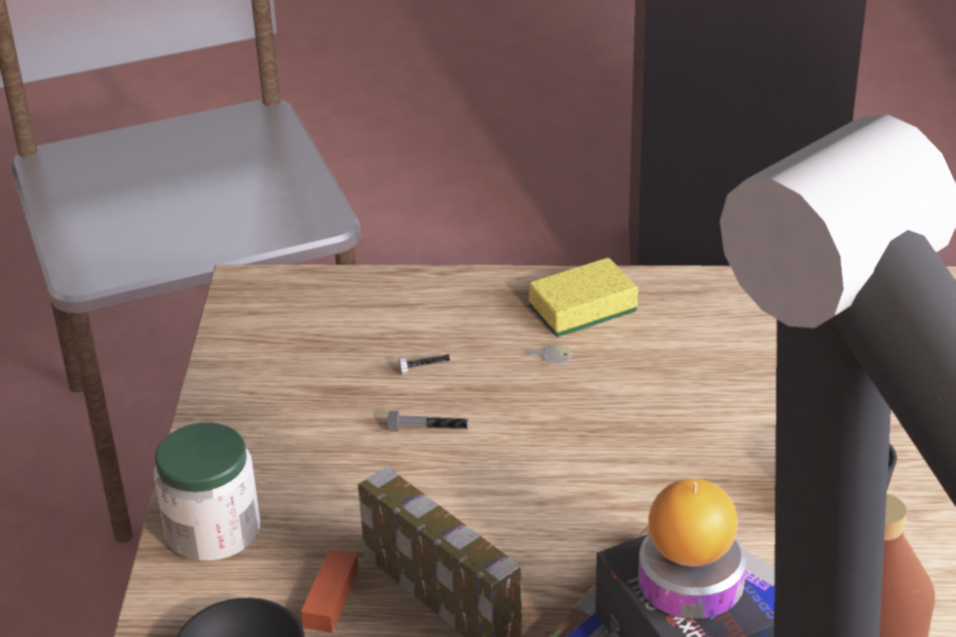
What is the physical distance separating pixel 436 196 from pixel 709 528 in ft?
6.80

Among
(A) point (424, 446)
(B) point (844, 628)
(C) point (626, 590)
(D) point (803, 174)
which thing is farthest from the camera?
(A) point (424, 446)

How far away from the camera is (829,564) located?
1023 millimetres

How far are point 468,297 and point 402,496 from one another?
42.5 centimetres

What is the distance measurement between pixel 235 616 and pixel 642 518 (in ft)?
1.28

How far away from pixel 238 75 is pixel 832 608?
291.8cm

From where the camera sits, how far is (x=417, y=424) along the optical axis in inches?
69.47

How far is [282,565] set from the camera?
5.347 ft

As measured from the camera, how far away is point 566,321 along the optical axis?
1878 mm

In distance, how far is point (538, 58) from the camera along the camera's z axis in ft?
12.49

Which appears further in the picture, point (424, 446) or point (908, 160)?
point (424, 446)

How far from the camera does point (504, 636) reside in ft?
5.01

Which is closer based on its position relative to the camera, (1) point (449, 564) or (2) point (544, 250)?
(1) point (449, 564)

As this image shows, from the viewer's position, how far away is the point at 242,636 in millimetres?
1554

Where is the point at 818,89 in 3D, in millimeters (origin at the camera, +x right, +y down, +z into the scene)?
(508, -343, 2661)

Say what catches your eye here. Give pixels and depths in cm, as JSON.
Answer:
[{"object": "block", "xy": [330, 590], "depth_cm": 157.5}, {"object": "bolt", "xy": [420, 362], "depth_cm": 184.1}]

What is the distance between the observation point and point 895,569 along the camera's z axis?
1.23 m

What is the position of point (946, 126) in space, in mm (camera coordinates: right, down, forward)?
(931, -381, 3541)
